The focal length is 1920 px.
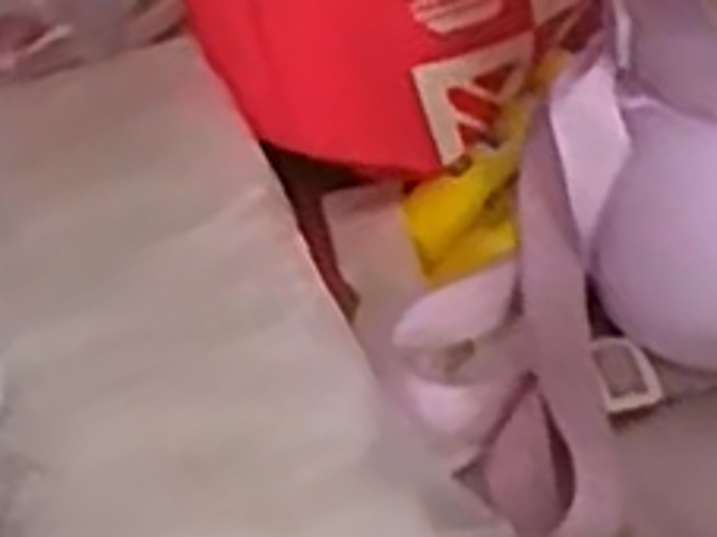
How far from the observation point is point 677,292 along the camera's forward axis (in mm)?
670

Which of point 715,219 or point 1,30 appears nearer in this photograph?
point 715,219

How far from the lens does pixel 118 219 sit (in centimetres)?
67.9

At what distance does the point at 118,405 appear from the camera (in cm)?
64.0

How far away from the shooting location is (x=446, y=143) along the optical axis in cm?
74.0

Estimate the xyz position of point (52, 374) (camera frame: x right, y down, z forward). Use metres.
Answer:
(-0.101, 0.035, 0.646)

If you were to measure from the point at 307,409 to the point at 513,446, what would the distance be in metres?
0.087

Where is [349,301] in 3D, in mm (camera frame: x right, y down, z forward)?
(-3, 12, 722)

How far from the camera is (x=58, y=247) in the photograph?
678mm

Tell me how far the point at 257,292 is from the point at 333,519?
92mm

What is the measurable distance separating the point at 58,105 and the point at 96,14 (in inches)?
2.33

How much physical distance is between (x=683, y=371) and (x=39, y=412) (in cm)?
23.6

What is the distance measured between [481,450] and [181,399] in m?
0.113

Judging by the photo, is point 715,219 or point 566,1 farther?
point 566,1

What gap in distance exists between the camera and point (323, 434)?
0.639m

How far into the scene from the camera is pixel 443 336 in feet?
2.281

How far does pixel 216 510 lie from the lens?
24.31 inches

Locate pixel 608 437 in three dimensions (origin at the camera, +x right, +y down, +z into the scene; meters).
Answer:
(0.090, 0.061, 0.683)

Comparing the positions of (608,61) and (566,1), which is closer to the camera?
(608,61)

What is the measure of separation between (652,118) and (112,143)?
0.204 metres

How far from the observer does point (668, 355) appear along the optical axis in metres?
0.699
